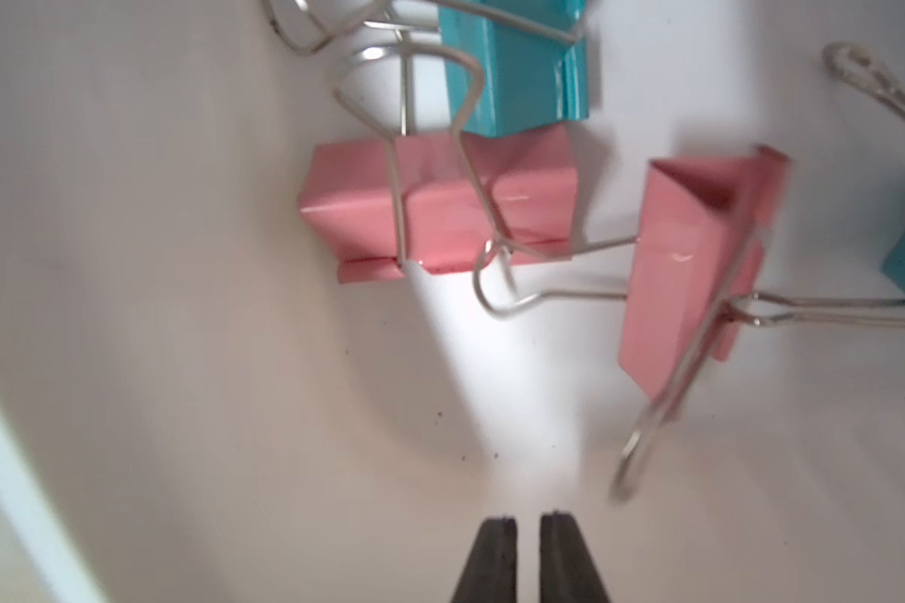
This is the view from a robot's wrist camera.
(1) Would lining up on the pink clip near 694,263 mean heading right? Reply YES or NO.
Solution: YES
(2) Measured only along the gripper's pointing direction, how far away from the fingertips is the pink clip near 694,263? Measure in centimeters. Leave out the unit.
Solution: 2.4
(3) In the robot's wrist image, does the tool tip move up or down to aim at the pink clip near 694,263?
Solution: up
